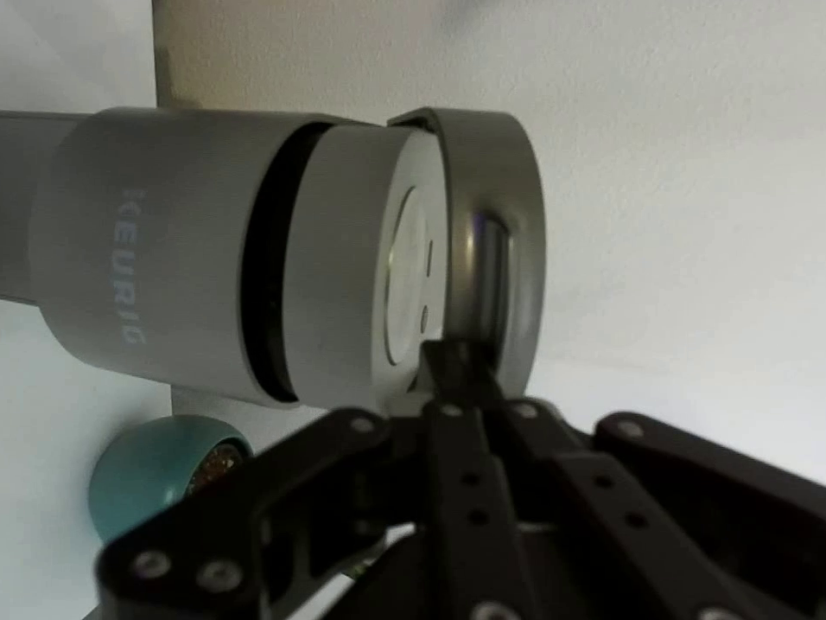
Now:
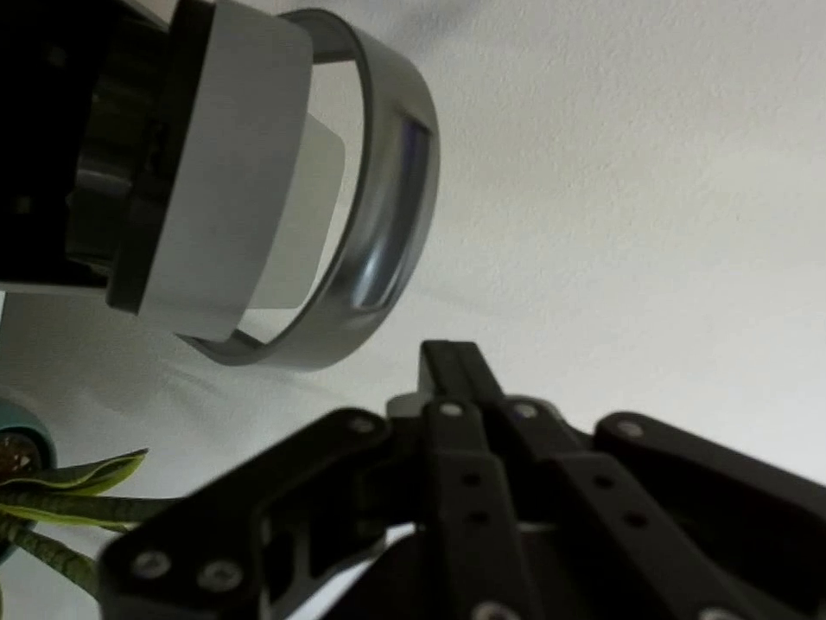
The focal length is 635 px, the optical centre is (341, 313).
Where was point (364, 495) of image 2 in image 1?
on the gripper
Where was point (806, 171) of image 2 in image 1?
out of view
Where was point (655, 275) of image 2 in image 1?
[783, 170]
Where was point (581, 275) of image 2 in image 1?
[704, 184]
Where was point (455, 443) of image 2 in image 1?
on the gripper
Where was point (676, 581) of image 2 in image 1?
on the gripper
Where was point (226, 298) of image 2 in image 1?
moved
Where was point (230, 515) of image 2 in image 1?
on the gripper
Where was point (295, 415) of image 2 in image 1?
hidden
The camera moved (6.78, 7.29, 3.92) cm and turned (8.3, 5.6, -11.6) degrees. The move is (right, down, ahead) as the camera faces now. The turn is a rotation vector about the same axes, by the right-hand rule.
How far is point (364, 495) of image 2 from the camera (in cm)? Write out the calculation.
Same point in image 1: it moves with the camera, so can't triangulate
Depth by eye: about 12.1 cm
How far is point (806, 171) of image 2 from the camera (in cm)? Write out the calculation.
Same point in image 1: out of view, so can't triangulate
Depth by eye: about 57.2 cm
